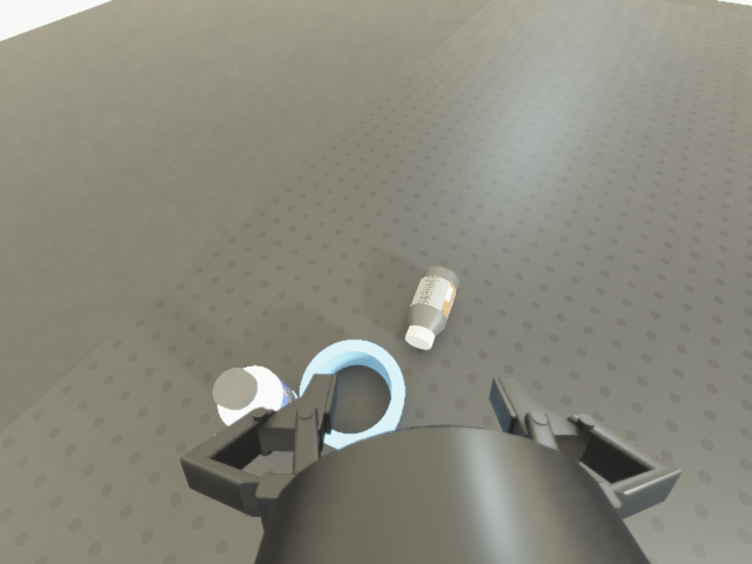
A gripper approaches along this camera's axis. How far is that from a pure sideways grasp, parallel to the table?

58°

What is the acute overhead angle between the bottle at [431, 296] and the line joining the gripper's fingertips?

69°

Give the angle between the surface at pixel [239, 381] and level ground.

0°

